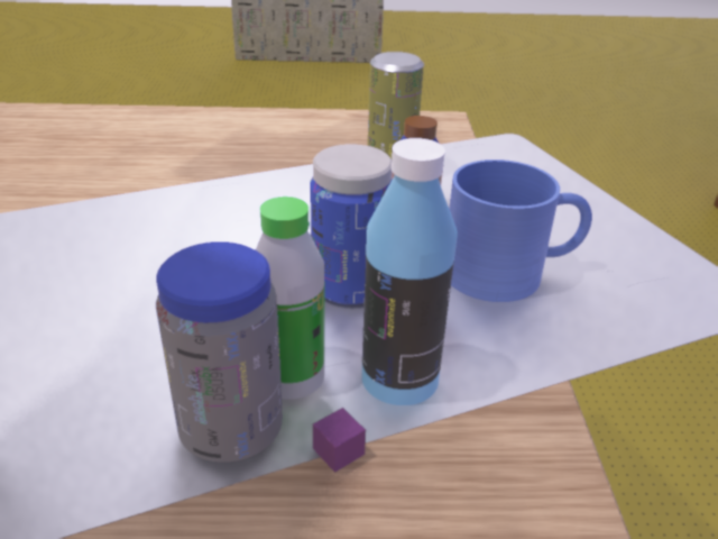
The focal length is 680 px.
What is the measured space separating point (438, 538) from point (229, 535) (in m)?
0.12

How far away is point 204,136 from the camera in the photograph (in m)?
0.84

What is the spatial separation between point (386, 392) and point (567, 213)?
0.34m

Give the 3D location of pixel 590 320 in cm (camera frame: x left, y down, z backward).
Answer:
(-18.8, 4.1, -55.3)

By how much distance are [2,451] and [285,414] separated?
177 millimetres

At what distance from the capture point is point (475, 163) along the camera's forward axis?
0.58 metres

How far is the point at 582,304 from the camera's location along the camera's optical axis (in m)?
0.57

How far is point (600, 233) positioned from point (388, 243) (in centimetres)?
34.5

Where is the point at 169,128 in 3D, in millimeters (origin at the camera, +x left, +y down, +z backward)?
(237, -176, -854)

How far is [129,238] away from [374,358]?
0.30m

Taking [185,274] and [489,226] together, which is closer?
[185,274]

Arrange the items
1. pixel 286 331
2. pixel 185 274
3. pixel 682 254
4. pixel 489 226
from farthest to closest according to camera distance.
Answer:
pixel 682 254 → pixel 489 226 → pixel 286 331 → pixel 185 274

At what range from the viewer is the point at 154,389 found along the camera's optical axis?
0.48 m

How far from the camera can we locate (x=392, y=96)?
66.8 centimetres

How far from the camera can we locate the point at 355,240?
1.708ft

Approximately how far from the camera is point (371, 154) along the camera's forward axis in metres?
0.53

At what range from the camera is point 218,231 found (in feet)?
2.14

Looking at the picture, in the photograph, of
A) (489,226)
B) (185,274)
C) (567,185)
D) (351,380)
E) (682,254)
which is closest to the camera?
(185,274)

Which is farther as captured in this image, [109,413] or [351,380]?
[351,380]

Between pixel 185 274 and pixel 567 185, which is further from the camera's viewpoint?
pixel 567 185

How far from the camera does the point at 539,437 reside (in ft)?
1.48

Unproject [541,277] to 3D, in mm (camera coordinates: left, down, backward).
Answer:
(-157, 7, -587)

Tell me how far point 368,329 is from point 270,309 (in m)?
0.09
